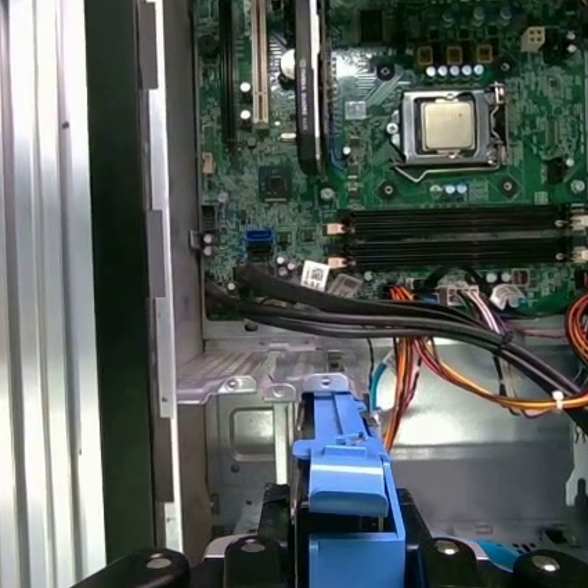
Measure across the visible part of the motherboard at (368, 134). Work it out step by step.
Actual size ≈ 24.3 cm
Edges: (198, 134), (585, 134)
Size in pixels = 585 - 198 = 387 px
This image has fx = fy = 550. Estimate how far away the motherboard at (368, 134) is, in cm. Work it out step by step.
Distance from the camera = focal length × actual size / size in pixels = 550 × 24.3 / 387 = 34.5 cm
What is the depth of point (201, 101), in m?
0.347
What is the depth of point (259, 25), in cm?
33.8
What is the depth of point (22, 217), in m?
0.373
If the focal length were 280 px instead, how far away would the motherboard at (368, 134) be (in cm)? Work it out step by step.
Distance from the camera = focal length × actual size / size in pixels = 280 × 24.3 / 387 = 17.6 cm
